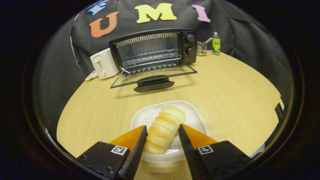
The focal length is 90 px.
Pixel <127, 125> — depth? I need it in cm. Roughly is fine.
17 centimetres.

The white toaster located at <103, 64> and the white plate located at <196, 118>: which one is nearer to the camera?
The white plate.

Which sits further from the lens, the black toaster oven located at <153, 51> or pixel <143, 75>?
The black toaster oven located at <153, 51>.

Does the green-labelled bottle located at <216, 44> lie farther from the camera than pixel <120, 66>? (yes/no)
Yes.

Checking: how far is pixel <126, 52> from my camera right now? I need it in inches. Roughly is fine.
15 inches.

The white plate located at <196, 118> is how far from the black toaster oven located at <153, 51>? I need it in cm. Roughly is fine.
48 centimetres.

